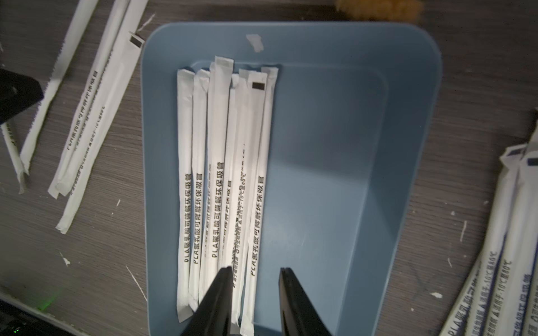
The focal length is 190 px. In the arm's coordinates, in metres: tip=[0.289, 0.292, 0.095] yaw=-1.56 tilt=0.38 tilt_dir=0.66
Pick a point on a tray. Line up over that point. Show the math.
Tray: at (334, 175)
Spot straight below the gripper: (282, 215)
Gap right in the image ≈ 0.041 m
Gap up in the image ≈ 0.037 m
Image right, in the arm's axes = (cos(yaw), sin(yaw)) = (cos(-1.56), sin(-1.56)) = (0.011, -1.000)
Image up, in the arm's axes = (-sin(yaw), cos(yaw)) = (1.000, 0.011)
Move = gap right × image right + gap up × image up = 0.041 × (0.011, -1.000) + 0.037 × (1.000, 0.011) = (0.037, -0.041) m
New position = tip + move = (0.289, 0.292) + (0.037, -0.041) = (0.326, 0.251) m
Distance to move = √(0.037² + (-0.041)²) = 0.055 m
Lined up before the move (within 0.02 m)? 0.055 ≥ 0.02, so no
